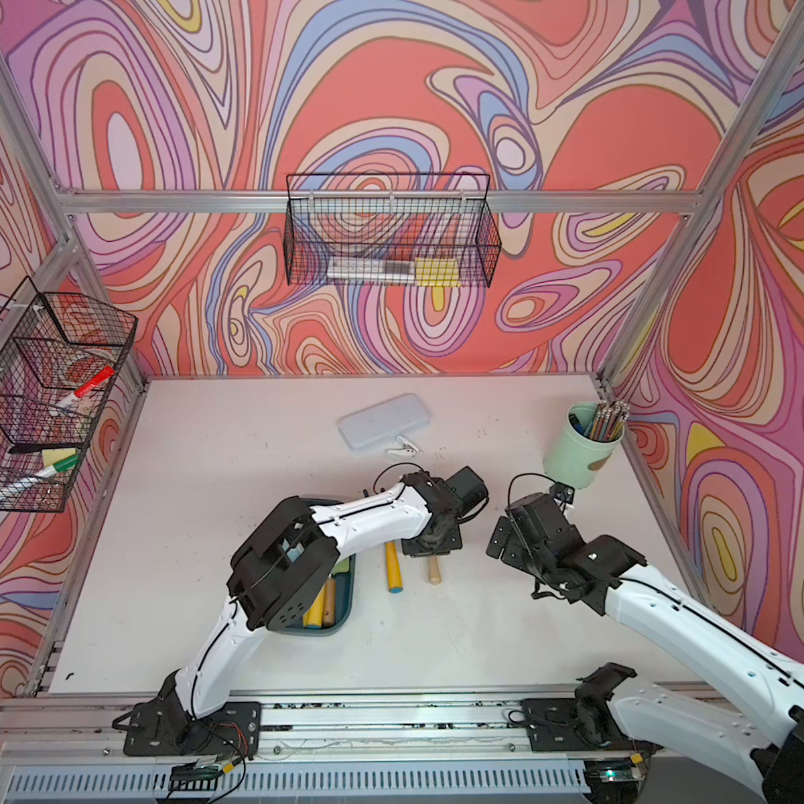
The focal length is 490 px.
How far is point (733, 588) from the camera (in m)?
0.866
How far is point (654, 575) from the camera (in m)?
0.547
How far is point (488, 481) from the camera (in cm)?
75.6
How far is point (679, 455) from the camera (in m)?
1.007
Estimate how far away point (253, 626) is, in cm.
54.6
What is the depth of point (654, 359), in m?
1.091
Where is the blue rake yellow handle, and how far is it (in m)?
(395, 585), 0.877 m
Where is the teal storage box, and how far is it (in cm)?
(343, 591), 88.0 cm
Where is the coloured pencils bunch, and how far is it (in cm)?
(607, 423), 92.5 cm
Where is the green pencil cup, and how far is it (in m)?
(575, 459), 0.947 m
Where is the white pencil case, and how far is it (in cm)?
(377, 423), 112.4 cm
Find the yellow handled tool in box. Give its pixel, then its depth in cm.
(315, 616), 81.7 cm
